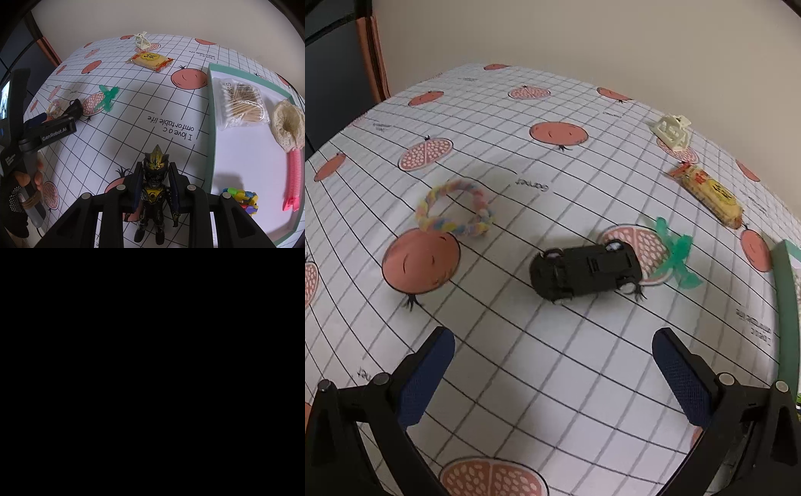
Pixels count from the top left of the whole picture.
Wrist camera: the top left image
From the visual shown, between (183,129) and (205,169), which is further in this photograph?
(183,129)

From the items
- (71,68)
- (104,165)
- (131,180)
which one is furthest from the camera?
(71,68)

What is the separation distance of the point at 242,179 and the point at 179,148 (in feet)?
0.320

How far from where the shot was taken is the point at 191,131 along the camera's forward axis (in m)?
0.151

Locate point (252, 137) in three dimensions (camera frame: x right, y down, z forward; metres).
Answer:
(0.143, 0.004, 0.128)

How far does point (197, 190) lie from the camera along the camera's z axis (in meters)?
0.072

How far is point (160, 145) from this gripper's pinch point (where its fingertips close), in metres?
0.031

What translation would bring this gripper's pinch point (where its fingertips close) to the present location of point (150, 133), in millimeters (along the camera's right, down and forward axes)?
(-7, -38, 30)

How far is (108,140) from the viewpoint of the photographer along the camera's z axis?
165mm

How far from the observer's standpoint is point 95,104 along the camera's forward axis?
0.662ft

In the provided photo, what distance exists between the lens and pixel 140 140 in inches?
6.19

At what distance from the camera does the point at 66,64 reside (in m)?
0.375

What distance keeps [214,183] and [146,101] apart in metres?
0.152

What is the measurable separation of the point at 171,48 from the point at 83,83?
0.815 feet

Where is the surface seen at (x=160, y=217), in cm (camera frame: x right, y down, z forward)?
(0.5, 8.1, 9.4)

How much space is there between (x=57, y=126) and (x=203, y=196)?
0.169 metres

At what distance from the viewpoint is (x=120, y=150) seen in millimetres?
156

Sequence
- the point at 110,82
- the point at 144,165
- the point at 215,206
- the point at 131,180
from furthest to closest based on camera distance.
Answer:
the point at 110,82 → the point at 144,165 → the point at 131,180 → the point at 215,206

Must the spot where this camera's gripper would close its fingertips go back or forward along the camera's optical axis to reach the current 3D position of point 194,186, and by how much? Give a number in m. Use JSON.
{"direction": "back", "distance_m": 0.053}

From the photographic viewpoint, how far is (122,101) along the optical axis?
0.190 meters

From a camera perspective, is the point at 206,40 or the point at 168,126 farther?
the point at 206,40

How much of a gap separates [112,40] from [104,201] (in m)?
0.548

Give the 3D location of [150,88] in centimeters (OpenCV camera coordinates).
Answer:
(-0.8, -8.0, 19.3)

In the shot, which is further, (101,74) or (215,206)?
(101,74)

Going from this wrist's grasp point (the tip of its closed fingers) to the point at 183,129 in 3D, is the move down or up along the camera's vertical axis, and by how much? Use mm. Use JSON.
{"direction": "up", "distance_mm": 43}

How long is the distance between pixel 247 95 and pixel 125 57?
29.2cm

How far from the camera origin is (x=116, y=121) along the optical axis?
0.176 metres
